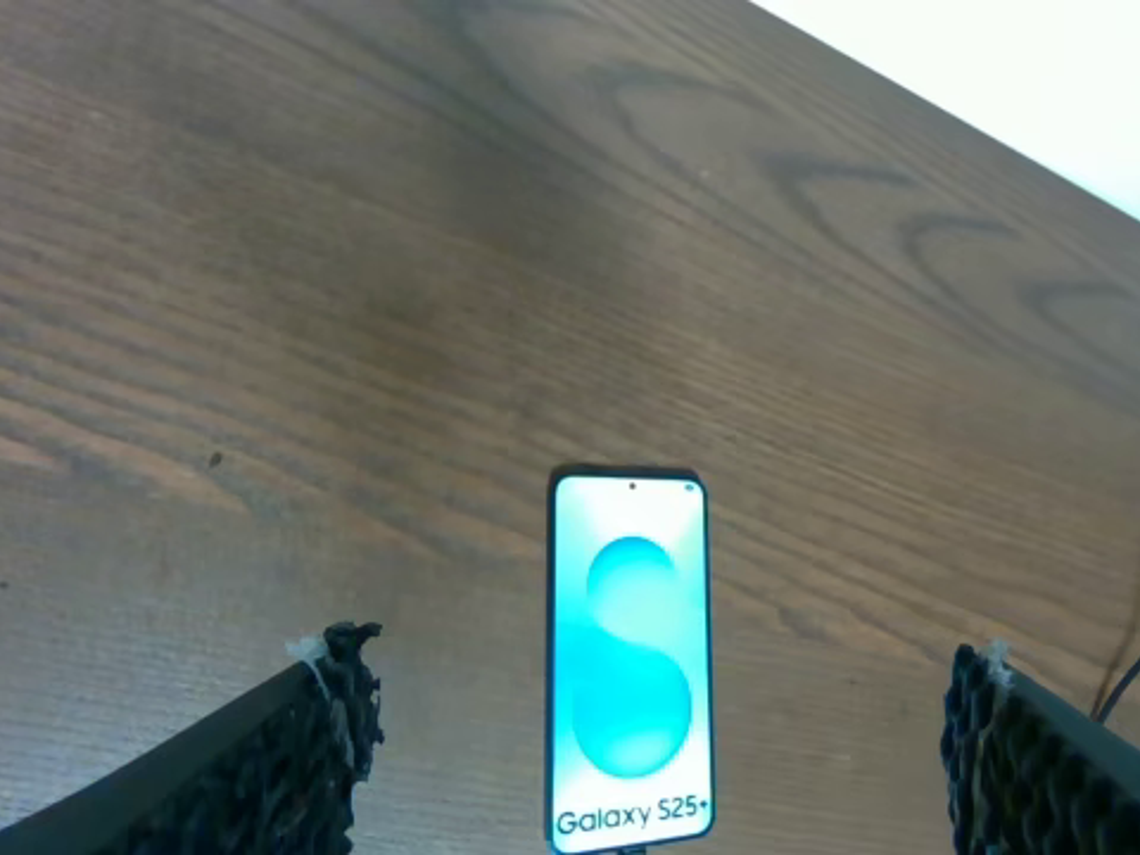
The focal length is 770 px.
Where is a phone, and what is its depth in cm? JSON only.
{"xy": [630, 644], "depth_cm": 33.6}
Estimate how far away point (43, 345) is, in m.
0.274
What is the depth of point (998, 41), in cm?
44.6
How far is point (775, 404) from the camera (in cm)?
40.1
